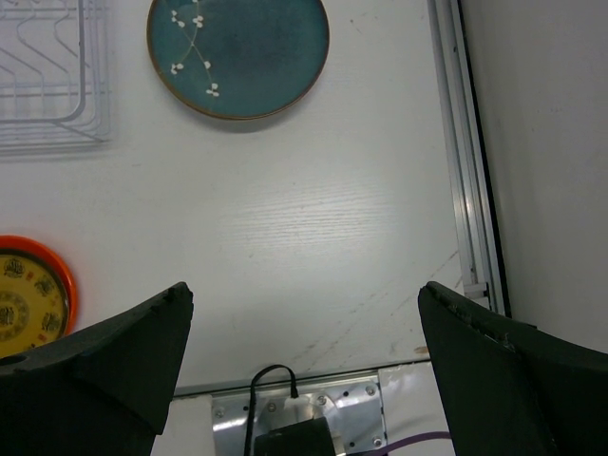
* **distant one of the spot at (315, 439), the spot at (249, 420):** the spot at (249, 420)
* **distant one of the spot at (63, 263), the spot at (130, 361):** the spot at (63, 263)
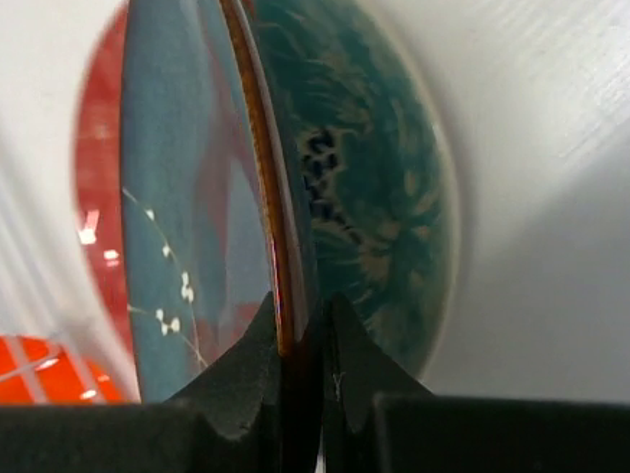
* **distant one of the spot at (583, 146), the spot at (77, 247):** the spot at (77, 247)
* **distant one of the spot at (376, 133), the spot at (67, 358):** the spot at (67, 358)
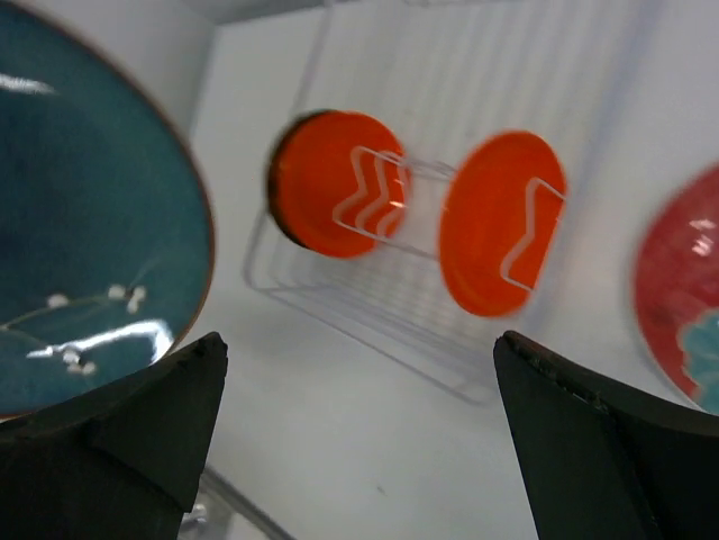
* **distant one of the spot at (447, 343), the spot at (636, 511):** the spot at (447, 343)
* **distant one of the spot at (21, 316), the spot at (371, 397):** the spot at (371, 397)
